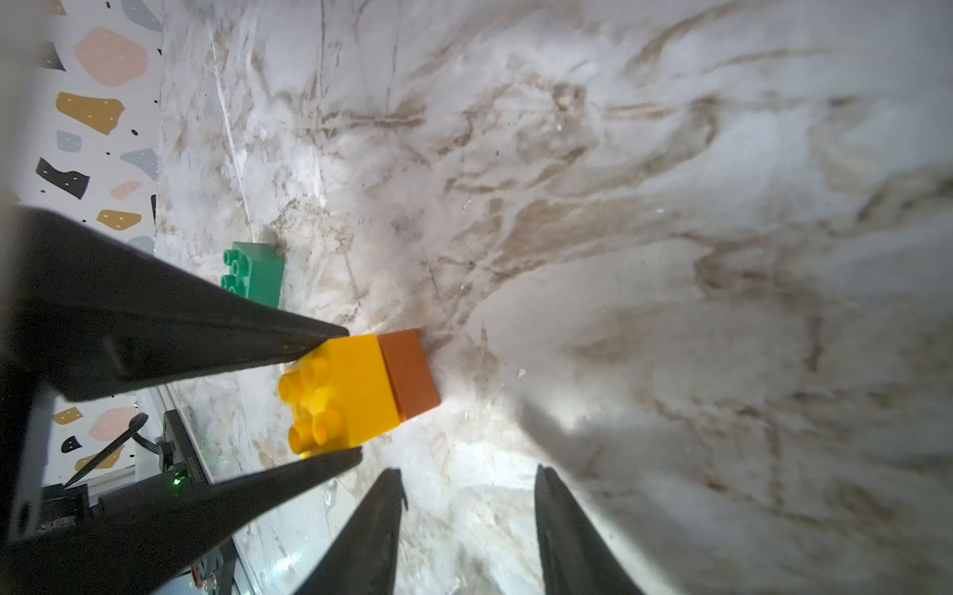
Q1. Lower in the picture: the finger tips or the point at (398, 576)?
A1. the point at (398, 576)

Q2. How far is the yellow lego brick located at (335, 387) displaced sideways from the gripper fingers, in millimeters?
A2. 43 to the left

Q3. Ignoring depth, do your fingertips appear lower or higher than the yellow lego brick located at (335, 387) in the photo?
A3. lower

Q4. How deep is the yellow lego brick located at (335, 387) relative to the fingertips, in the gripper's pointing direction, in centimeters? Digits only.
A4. 1.9

